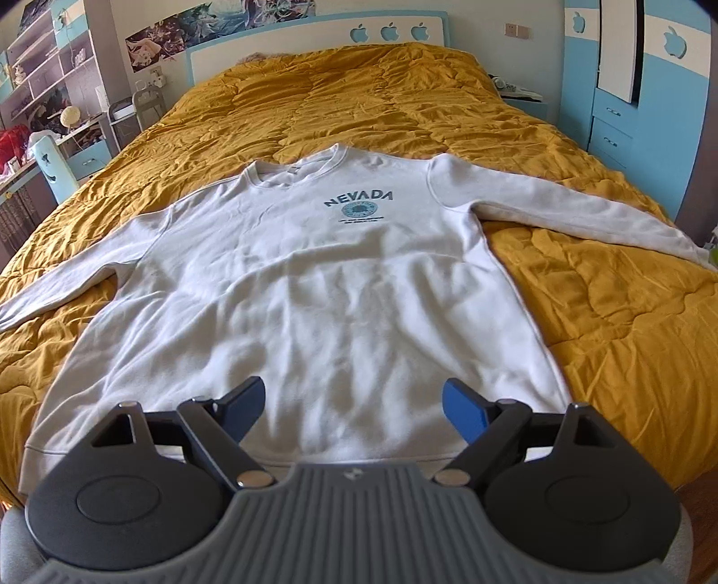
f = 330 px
[request] What's the range from the camera to the white sweatshirt located at [313, 288]? Measure in millimeters. Roughly is fine. Return JSON.
[reply] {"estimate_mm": 311}
[request] What's the range from the camera to pixel [585, 91]? Measure in millimeters. Roughly is fine. Return JSON.
[reply] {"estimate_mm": 1353}
[request] What's the range from the camera to the bed located at [606, 314]? Measure in millimeters. Roughly is fine. Return JSON.
[reply] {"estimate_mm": 248}
[request] What's the range from the camera to pixel [94, 248]? Measure in millimeters. Roughly is fine. Return JSON.
[reply] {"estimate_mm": 487}
[request] What's the range from the camera to pixel [96, 315]? Measure in millimeters. Roughly is fine. Return JSON.
[reply] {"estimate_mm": 330}
[request] What's the range from the camera to pixel [374, 73]? Measure in millimeters. Roughly is fine. Return JSON.
[reply] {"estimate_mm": 1310}
[request] What distance is pixel [124, 109] from the camera at? Measure in millimeters. Roughly is fine. Return JSON.
[reply] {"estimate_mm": 1308}
